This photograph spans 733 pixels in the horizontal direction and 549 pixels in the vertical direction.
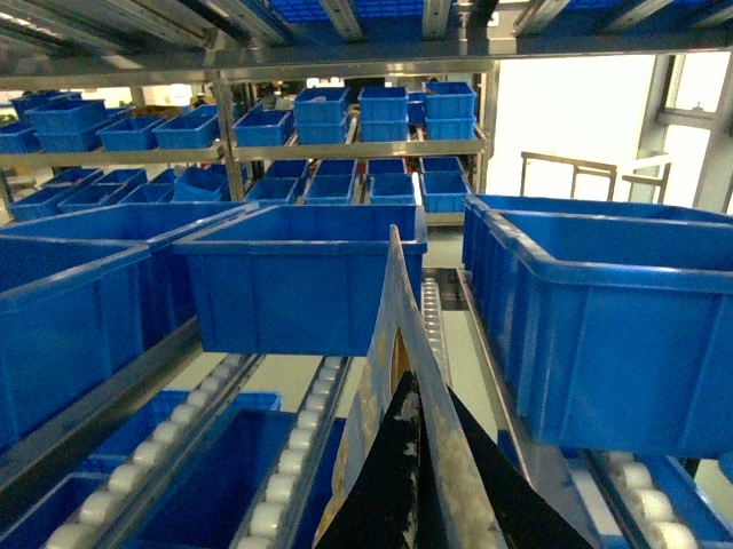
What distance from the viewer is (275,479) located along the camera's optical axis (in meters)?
0.464

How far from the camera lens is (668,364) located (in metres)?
0.380

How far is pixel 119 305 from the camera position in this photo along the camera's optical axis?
55.6 cm

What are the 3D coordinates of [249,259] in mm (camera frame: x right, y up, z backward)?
(-176, 32, -629)

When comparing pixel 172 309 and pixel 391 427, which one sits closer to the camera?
pixel 391 427

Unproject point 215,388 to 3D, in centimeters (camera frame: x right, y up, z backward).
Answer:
(-22.0, -14.4, -62.3)

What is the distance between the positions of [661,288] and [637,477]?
18.6cm

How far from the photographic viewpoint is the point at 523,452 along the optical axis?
1.361 feet

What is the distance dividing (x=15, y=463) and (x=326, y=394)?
14.41 inches

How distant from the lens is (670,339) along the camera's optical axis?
0.373m

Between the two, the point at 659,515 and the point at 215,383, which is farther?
the point at 215,383

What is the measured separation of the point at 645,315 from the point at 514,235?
0.507ft

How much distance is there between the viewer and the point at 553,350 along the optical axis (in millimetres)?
388

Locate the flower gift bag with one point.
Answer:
[389, 379]

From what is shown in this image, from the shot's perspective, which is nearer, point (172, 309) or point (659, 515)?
point (659, 515)

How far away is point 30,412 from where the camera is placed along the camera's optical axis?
429mm

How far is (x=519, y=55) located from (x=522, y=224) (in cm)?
50.7

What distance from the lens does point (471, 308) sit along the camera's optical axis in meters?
0.725
